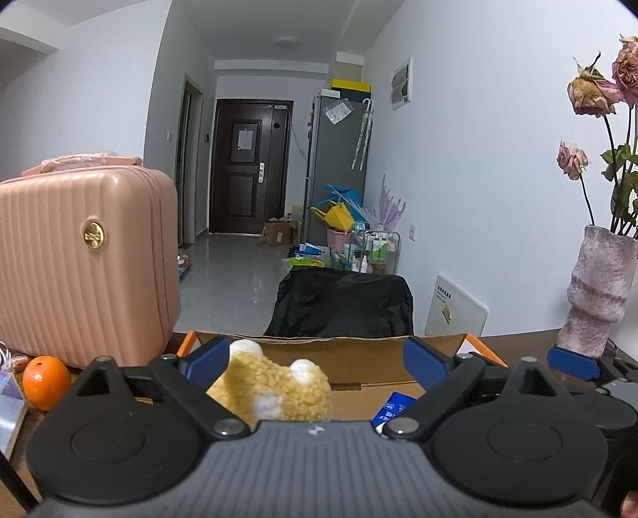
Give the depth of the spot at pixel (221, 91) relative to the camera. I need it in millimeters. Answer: Approx. 3802 millimeters.
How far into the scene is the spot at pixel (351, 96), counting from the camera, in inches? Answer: Approx. 101.4 inches.
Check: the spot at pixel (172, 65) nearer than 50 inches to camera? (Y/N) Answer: N.
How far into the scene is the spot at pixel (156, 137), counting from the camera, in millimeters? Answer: Approx. 2241 millimeters.
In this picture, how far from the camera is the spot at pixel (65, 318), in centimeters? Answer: Approx. 23.5 centimeters.
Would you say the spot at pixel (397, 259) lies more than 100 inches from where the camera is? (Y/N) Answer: N.
